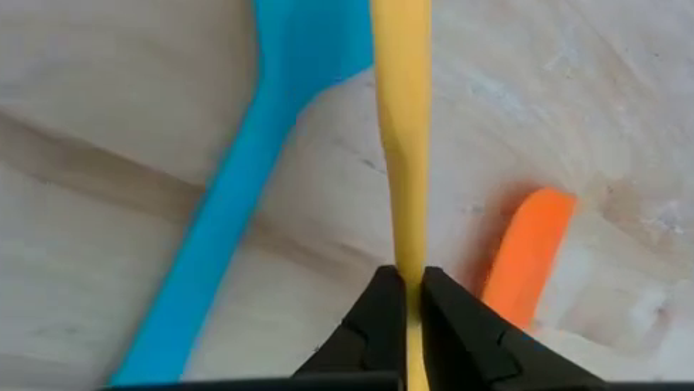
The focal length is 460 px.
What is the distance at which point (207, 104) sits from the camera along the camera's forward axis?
0.10 metres

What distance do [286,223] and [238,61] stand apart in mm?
39

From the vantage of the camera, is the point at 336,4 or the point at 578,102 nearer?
the point at 336,4

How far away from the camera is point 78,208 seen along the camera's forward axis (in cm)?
9.4

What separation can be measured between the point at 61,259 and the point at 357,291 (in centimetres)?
7.1

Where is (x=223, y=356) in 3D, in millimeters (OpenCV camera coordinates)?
(-31, 41, 116)

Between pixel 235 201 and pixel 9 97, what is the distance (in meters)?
0.04

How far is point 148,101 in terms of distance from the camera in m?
0.09

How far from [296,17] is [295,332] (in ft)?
0.26

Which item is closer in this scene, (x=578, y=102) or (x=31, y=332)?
(x=31, y=332)

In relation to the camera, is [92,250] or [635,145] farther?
[635,145]

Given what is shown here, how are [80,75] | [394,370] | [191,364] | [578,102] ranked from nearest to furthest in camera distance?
[394,370] → [80,75] → [191,364] → [578,102]

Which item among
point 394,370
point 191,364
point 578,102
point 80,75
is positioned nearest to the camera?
point 394,370

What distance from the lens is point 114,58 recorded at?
90mm

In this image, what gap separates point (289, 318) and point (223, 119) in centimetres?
5.4

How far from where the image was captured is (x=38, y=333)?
0.319 ft

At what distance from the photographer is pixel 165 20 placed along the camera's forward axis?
0.300 ft

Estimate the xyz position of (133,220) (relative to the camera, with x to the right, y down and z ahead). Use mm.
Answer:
(-45, 5, 99)

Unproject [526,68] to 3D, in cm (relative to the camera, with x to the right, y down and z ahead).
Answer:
(5.3, -3.7, 13.2)

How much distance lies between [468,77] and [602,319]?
0.13 meters

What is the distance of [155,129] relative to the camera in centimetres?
9.6

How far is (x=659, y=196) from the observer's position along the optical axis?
179 millimetres

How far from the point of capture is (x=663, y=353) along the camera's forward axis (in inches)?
8.58
